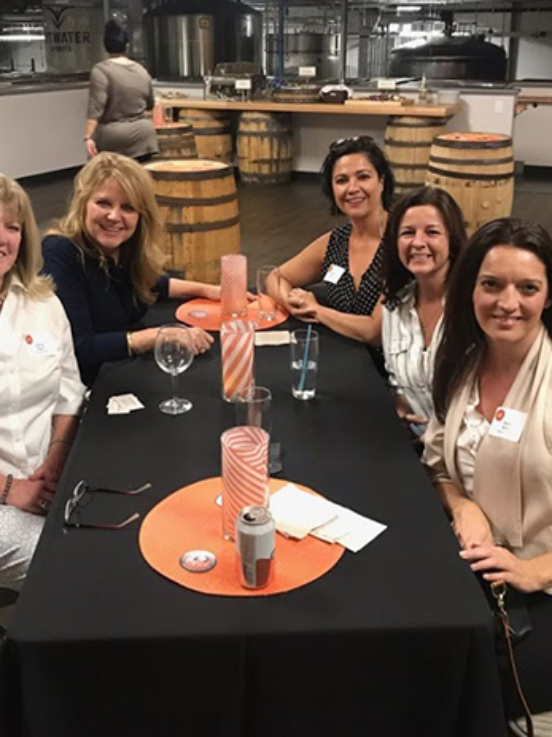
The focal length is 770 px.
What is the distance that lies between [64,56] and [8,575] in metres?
14.6

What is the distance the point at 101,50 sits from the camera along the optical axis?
45.6 feet

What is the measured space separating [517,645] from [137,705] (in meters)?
0.72

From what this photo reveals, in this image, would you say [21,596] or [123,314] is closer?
[21,596]

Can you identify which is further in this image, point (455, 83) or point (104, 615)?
point (455, 83)

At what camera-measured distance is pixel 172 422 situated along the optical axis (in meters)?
1.86

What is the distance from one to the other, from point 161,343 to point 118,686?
36.6 inches

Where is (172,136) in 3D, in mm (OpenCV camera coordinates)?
(-921, -2071, 6727)

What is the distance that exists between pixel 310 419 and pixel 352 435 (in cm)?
12

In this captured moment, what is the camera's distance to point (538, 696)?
1.46 meters

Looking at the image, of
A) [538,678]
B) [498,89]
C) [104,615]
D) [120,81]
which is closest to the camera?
[104,615]

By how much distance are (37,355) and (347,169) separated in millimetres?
1332

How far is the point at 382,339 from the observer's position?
2497mm

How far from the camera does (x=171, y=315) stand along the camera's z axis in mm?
2631

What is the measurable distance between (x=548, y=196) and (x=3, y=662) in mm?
7874

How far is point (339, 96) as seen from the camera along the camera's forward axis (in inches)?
298

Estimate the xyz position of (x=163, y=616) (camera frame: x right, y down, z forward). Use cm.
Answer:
(-18, 39, 123)

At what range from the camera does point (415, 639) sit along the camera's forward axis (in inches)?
47.9

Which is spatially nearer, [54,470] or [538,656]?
[538,656]

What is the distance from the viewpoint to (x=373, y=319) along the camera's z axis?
8.36 feet

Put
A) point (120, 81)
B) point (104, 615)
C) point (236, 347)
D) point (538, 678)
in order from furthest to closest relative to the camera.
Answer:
1. point (120, 81)
2. point (236, 347)
3. point (538, 678)
4. point (104, 615)

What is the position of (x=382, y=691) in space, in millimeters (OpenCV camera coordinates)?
(167, 505, 1248)

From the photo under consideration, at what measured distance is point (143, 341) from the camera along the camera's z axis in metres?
2.28
